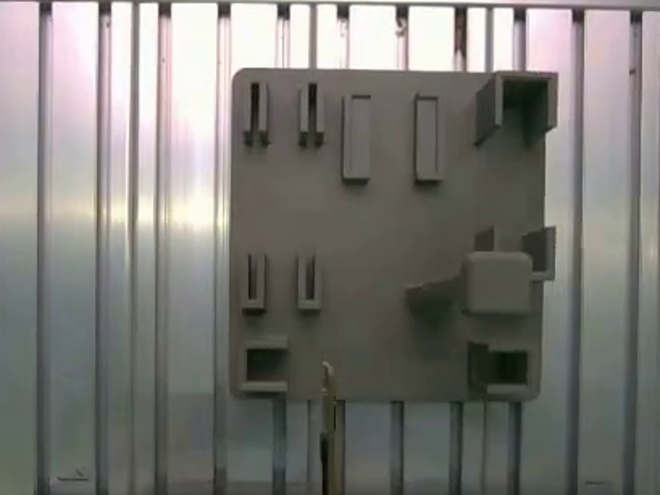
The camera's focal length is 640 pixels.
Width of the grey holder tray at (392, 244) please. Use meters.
It measures about 0.201 m.
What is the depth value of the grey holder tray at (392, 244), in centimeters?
I'd estimate 42.1 cm.
